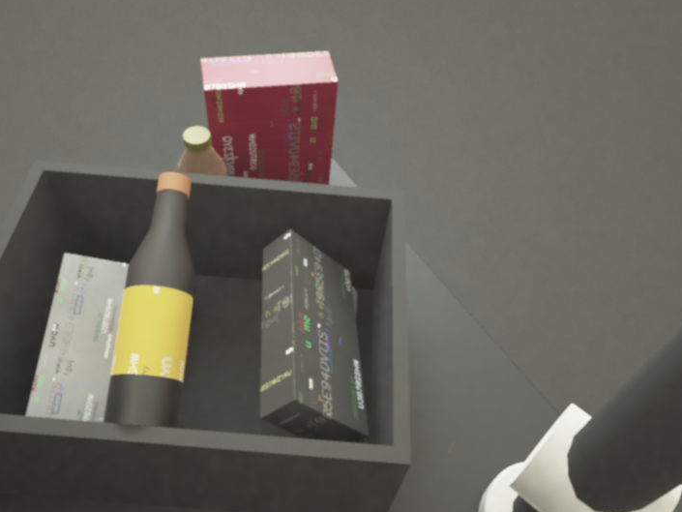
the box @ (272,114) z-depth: 0.75 metres
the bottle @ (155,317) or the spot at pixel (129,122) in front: the bottle @ (155,317)
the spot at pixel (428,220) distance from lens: 1.86 metres
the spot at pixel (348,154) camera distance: 2.02 metres
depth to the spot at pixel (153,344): 0.51 metres
